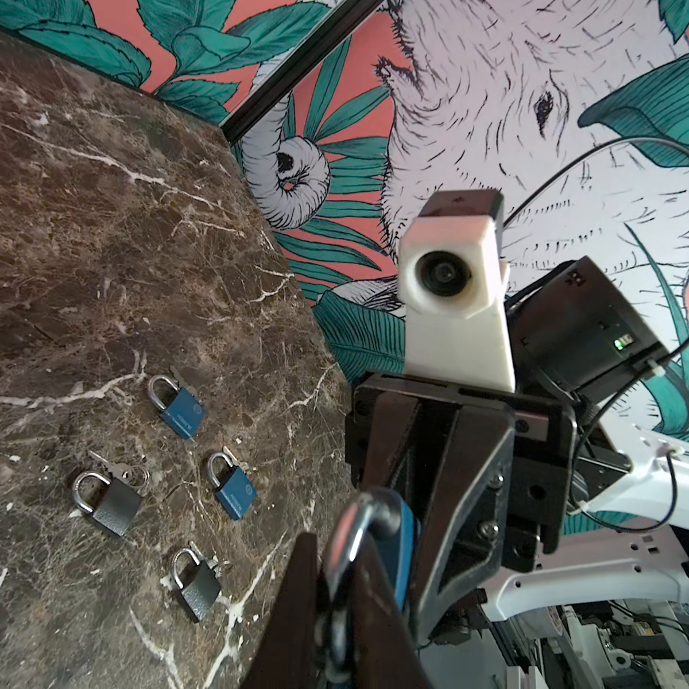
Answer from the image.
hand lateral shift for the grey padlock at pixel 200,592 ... Left: 10.6 cm
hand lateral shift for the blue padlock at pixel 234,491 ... Left: 9.4 cm
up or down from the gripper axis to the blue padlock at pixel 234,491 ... Down
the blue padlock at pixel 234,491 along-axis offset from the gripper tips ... 21.8 cm
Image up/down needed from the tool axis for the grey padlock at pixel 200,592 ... Down
